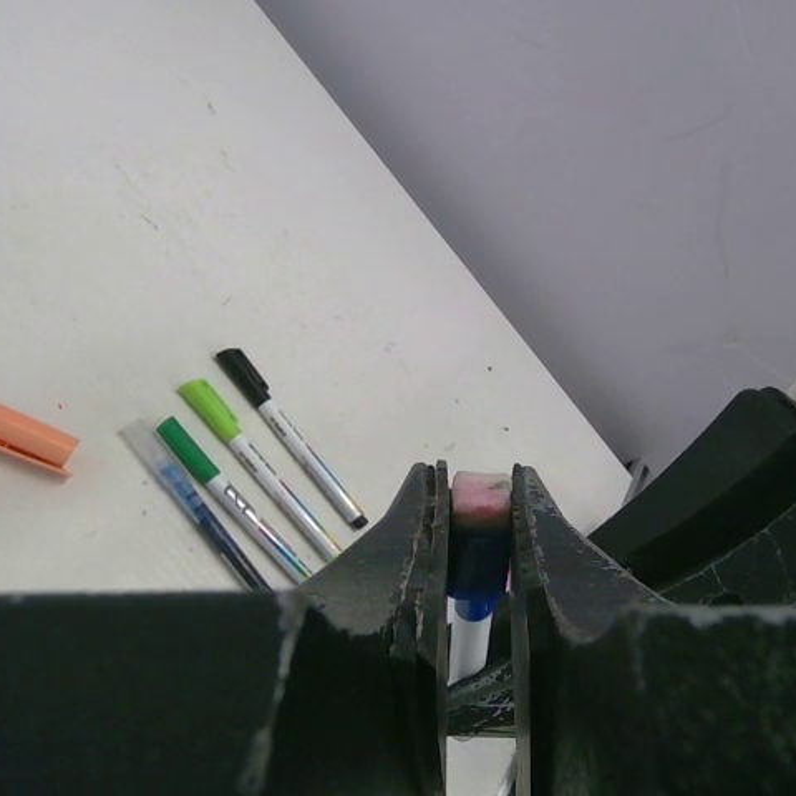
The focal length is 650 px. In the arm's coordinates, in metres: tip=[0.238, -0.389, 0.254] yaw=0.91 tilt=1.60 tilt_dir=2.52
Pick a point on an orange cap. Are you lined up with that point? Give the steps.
Orange cap: pixel (7, 430)
Going straight down, the gripper lands at: (116, 712)
Error right in the image ≈ -0.092 m
Error up in the image ≈ 0.094 m
Image right, in the arm's axes = (cos(yaw), sin(yaw)) = (cos(0.91), sin(0.91)) = (0.614, 0.790)
Image up, in the arm's axes = (-sin(yaw), cos(yaw)) = (-0.790, 0.614)
Move = error right × image right + error up × image up = -0.092 × (0.614, 0.790) + 0.094 × (-0.790, 0.614) = (-0.131, -0.015) m
Target = tip + move = (0.238, -0.389) + (-0.131, -0.015) = (0.107, -0.404) m
Distance to move = √((-0.131)² + (-0.015)²) = 0.132 m
Lined up (within 0.02 m)? 0.132 ≥ 0.02, so no
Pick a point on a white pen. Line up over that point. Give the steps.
White pen: pixel (198, 393)
Going straight down, the gripper lands at: (116, 712)
Error right in the image ≈ -0.023 m, ignoring height (the point only appears right of the landing spot because of the viewpoint)
Error up in the image ≈ 0.166 m
Image right, in the arm's axes = (cos(yaw), sin(yaw)) = (cos(0.91), sin(0.91)) = (0.614, 0.790)
Image up, in the arm's axes = (-sin(yaw), cos(yaw)) = (-0.790, 0.614)
Move = error right × image right + error up × image up = -0.023 × (0.614, 0.790) + 0.166 × (-0.790, 0.614) = (-0.145, 0.084) m
Target = tip + move = (0.238, -0.389) + (-0.145, 0.084) = (0.093, -0.305) m
Distance to move = √((-0.145)² + 0.084²) = 0.168 m
Lined up before the move (within 0.02 m)? 0.168 ≥ 0.02, so no
